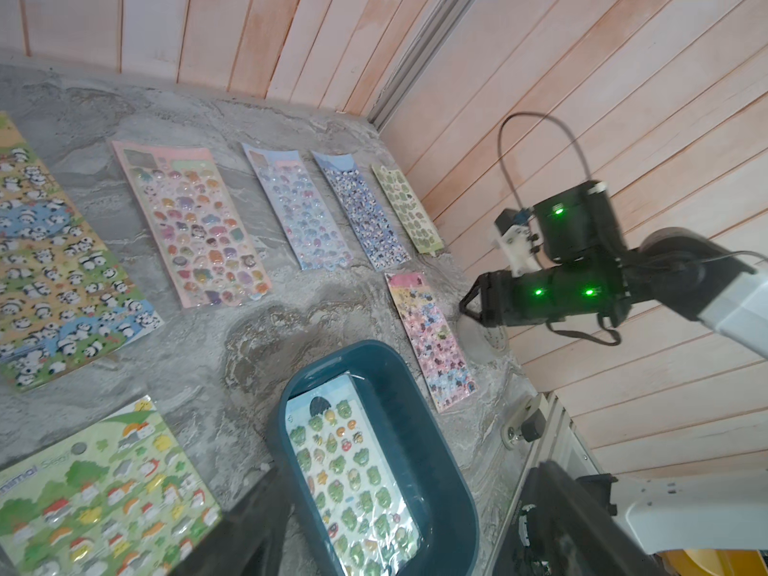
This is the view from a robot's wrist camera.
The lateral correction needed for the dark teal storage box located at (425, 424) is to the right.
The fingertips would come level with the dark teal storage box located at (425, 424) after a forward move of 20.9 cm.
